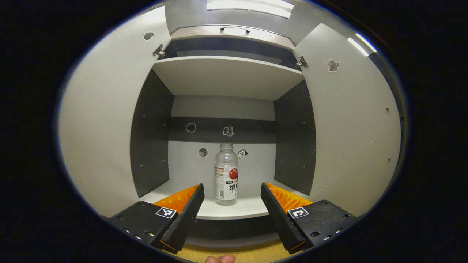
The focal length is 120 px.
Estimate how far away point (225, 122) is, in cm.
48.3
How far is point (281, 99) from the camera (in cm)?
46.1
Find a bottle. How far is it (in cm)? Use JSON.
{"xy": [226, 175], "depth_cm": 25.8}
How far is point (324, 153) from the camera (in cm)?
21.8
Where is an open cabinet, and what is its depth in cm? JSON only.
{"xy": [227, 76], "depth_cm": 33.7}
